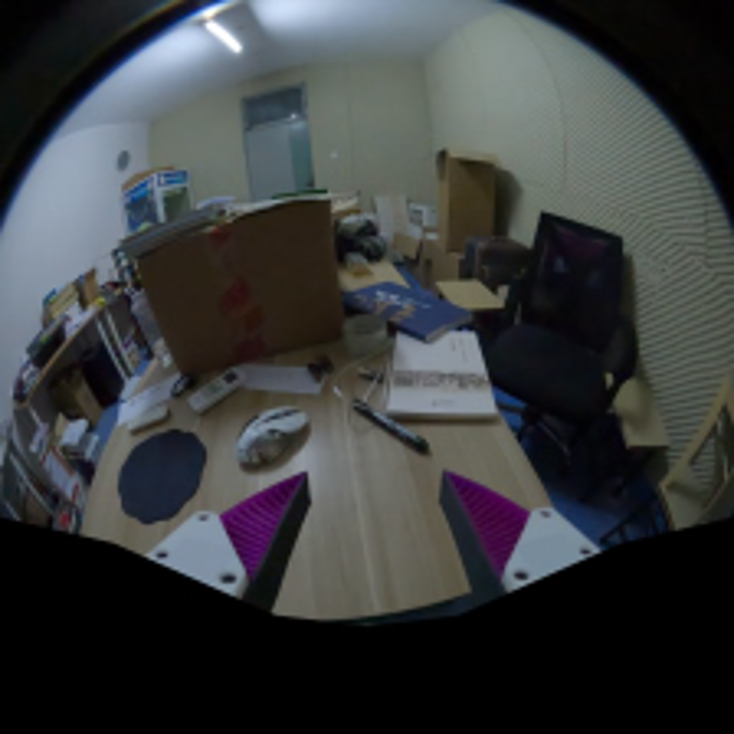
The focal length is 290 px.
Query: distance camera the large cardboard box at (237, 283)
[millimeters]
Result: 502 millimeters.
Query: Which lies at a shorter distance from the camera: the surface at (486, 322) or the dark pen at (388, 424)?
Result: The dark pen at (388, 424).
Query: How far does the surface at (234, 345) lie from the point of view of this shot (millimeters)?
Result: 577 millimeters.
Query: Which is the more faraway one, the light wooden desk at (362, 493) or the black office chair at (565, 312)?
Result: The black office chair.
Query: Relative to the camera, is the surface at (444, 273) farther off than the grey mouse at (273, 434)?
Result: Yes.
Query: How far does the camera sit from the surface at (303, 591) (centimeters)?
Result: 23.7 centimeters.
